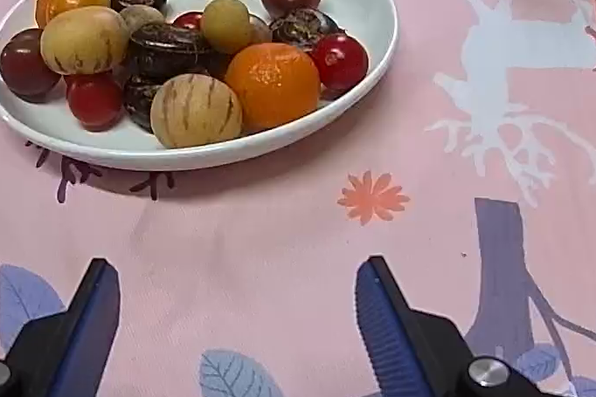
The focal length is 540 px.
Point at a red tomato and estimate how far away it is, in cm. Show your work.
Location: (94, 98)
Edges: (68, 105), (122, 100)
Size in the image = √((122 − 68)² + (105 − 100)²) = 54 px
Physical size ≈ 2.9 cm
Distance from the camera = focal length × physical size / size in the image = 540 × 2.9 / 54 = 29.0 cm
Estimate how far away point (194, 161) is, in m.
0.235
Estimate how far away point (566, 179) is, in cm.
24.1
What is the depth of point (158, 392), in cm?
18.8
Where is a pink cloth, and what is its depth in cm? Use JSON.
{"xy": [570, 157], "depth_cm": 25.0}
